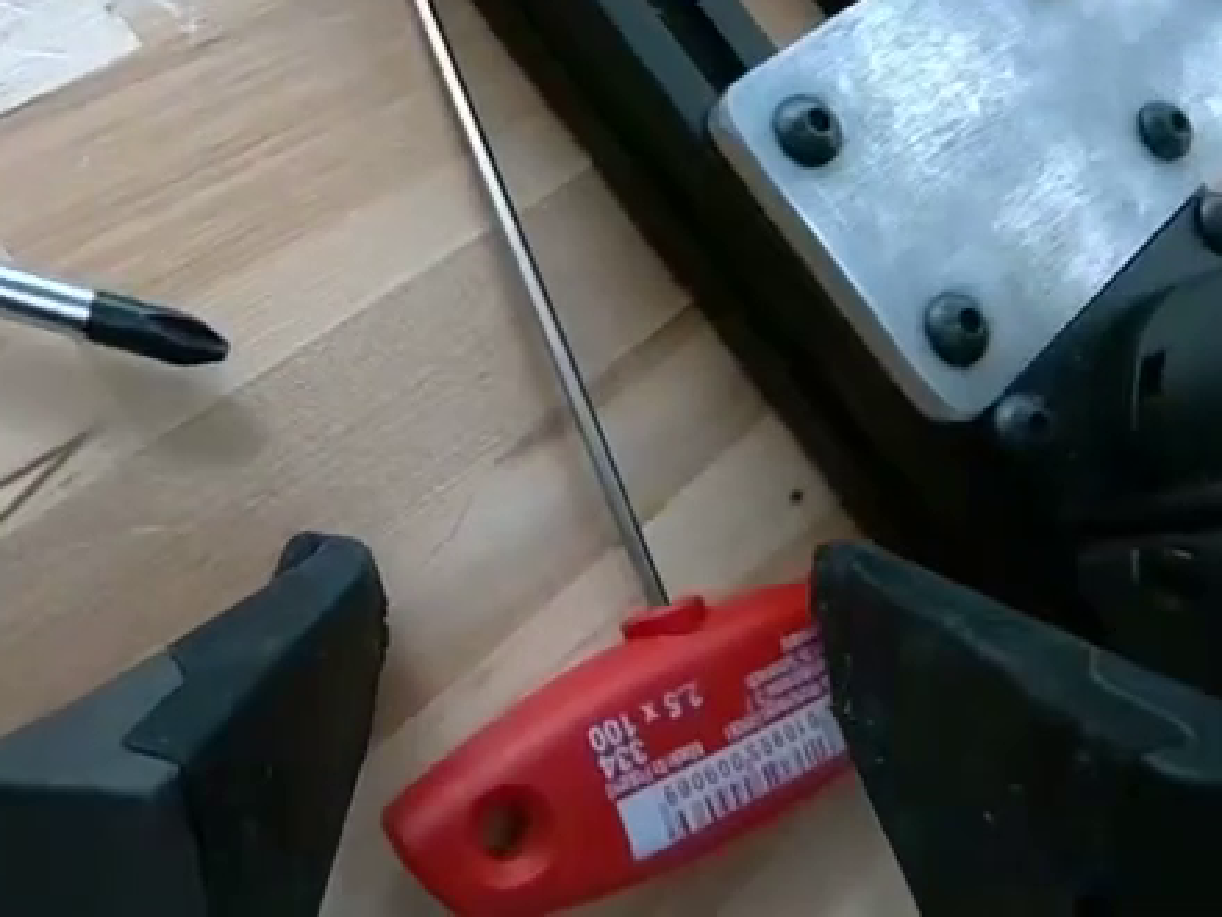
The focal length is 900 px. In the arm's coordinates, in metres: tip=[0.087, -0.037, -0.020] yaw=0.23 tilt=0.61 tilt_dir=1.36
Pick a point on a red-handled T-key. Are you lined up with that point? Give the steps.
Red-handled T-key: at (648, 734)
Going straight down, the gripper lands at: (589, 572)
Error right in the image: about 0.002 m
Error up in the image: about -0.018 m
Image right, in the arm's axes = (cos(yaw), sin(yaw)) = (cos(0.23), sin(0.23)) = (0.974, 0.228)
Image up, in the arm's axes = (-sin(yaw), cos(yaw)) = (-0.228, 0.974)
Move = error right * image right + error up * image up = 0.002 * (0.974, 0.228) + (-0.018) * (-0.228, 0.974) = (0.006, -0.017) m
Goal = tip + move = (0.087, -0.037) + (0.006, -0.017) = (0.093, -0.054) m
Distance to move = sqrt(0.006^2 + (-0.017)^2) = 0.018 m
Lined up (within 0.02 m)? 0.018 < 0.02, so yes
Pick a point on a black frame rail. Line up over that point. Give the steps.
Black frame rail: at (687, 168)
Going straight down, the gripper lands at: (589, 572)
Error right in the image: about 0.012 m
Error up in the image: about 0.053 m
Image right, in the arm's axes = (cos(yaw), sin(yaw)) = (cos(0.23), sin(0.23)) = (0.974, 0.228)
Image up, in the arm's axes = (-sin(yaw), cos(yaw)) = (-0.228, 0.974)
Move = error right * image right + error up * image up = 0.012 * (0.974, 0.228) + 0.053 * (-0.228, 0.974) = (0.000, 0.054) m
Goal = tip + move = (0.087, -0.037) + (0.000, 0.054) = (0.087, 0.017) m
Distance to move = sqrt(0.000^2 + 0.054^2) = 0.054 m
Lined up before moving (within 0.02 m)? 0.054 >= 0.02, so no
